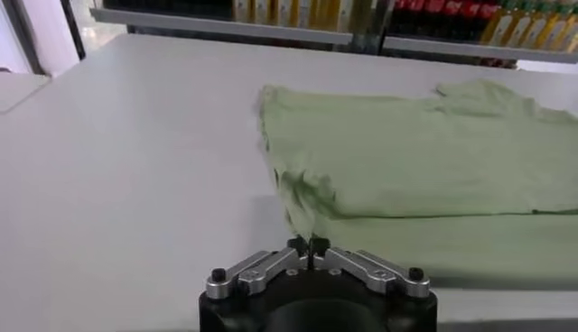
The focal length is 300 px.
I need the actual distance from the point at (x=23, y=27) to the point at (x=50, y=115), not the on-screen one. 179.4cm
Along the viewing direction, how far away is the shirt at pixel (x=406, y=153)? 37.6cm
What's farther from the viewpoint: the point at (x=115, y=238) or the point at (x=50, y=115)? the point at (x=50, y=115)
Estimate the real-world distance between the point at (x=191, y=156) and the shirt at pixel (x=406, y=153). 26.1cm
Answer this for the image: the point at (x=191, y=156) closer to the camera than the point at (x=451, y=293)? no
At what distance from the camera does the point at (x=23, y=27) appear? 157.0cm
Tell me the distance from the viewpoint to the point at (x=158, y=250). 23.4cm
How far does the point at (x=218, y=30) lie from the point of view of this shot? 104.2cm
